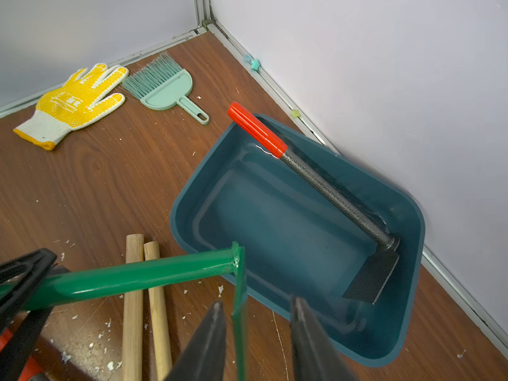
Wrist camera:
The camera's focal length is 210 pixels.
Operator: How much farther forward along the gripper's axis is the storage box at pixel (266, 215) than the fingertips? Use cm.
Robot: Close to 26.8 centimetres.
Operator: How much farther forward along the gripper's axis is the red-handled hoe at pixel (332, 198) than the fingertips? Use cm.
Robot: Close to 25.3 centimetres.
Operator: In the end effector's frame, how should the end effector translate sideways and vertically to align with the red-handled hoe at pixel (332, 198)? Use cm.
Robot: Move the gripper 13.1 centimetres to the right and 8.0 centimetres down.
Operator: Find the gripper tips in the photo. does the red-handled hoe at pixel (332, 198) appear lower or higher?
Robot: In the photo, the red-handled hoe at pixel (332, 198) appears higher than the gripper tips.
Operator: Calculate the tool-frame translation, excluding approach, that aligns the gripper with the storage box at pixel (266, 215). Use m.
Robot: The sideways and vertical offset from the gripper's axis to the storage box at pixel (266, 215) is 0.024 metres to the right and 0.120 metres down.
